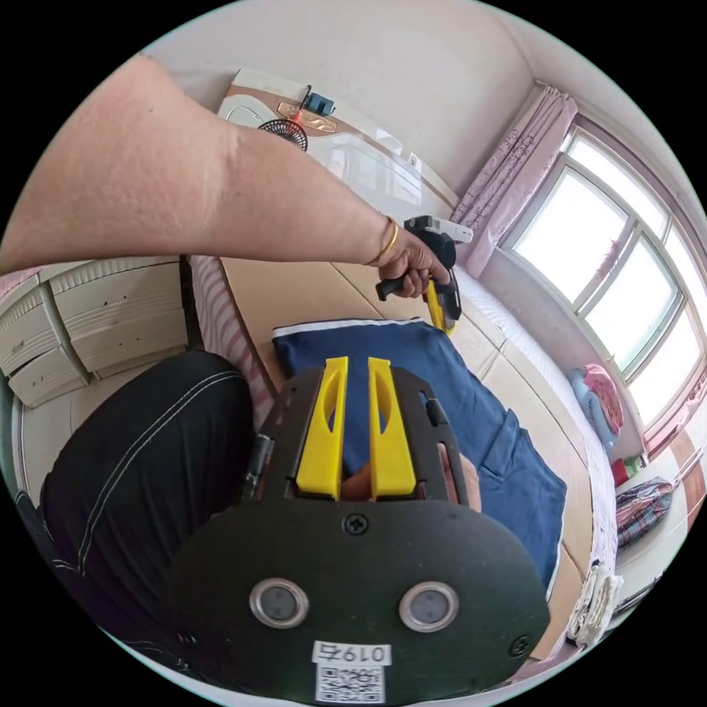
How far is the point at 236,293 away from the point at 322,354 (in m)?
0.23

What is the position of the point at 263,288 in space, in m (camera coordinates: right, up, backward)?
(-0.198, 0.145, -0.435)

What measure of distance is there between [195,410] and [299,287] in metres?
0.36

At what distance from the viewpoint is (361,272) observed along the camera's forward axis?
0.73 metres

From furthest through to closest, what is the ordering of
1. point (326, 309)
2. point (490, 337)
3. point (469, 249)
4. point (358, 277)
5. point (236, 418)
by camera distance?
point (469, 249) > point (490, 337) > point (358, 277) > point (326, 309) > point (236, 418)

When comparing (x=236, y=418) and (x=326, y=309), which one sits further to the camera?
(x=326, y=309)

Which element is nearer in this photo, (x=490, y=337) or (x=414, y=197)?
(x=490, y=337)

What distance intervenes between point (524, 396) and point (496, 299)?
2.06 meters

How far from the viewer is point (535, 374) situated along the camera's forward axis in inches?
39.05

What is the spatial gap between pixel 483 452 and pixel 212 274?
78.6cm

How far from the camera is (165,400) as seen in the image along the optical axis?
223 mm

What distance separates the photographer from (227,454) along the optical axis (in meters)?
0.25

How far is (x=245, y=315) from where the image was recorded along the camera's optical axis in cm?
36.5

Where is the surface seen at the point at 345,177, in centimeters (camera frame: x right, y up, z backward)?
(-5.8, 134.0, -129.6)

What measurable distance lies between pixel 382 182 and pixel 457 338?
165.1cm

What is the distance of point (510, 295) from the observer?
2292 millimetres

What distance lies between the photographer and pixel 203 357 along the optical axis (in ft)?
0.99

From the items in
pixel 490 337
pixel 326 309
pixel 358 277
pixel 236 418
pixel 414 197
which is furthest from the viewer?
pixel 414 197

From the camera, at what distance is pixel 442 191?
77.72 inches

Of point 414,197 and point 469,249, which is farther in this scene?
point 469,249

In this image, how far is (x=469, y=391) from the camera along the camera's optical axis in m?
0.47

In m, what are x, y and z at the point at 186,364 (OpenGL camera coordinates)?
(-0.268, -0.015, -0.277)

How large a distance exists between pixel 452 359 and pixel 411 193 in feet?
6.89
